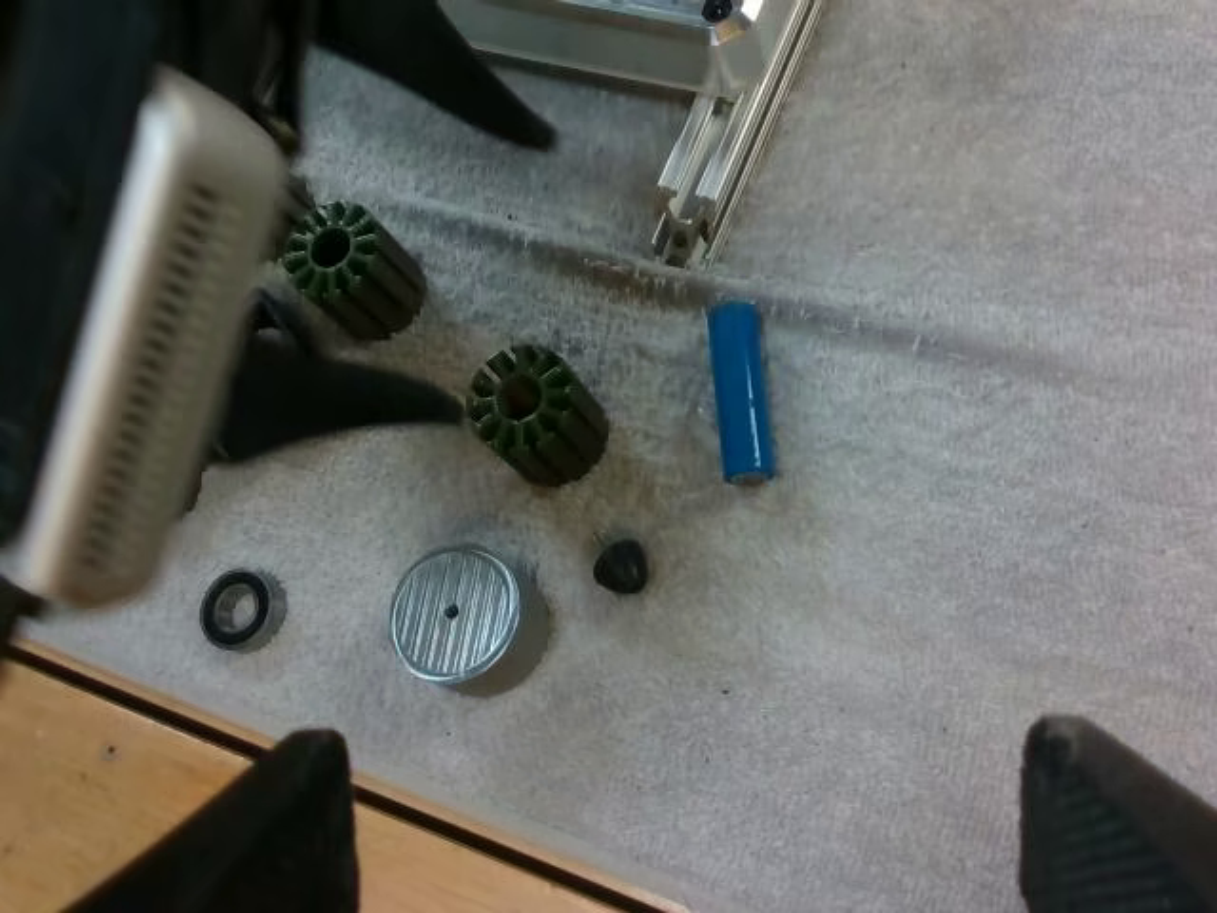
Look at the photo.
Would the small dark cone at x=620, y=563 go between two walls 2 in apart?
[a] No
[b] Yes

b

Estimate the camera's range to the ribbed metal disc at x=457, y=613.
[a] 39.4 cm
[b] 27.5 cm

a

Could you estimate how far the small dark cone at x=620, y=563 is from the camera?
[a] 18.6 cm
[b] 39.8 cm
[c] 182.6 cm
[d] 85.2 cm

b

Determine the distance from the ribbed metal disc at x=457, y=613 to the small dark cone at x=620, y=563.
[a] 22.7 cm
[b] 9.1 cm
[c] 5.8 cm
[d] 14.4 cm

c

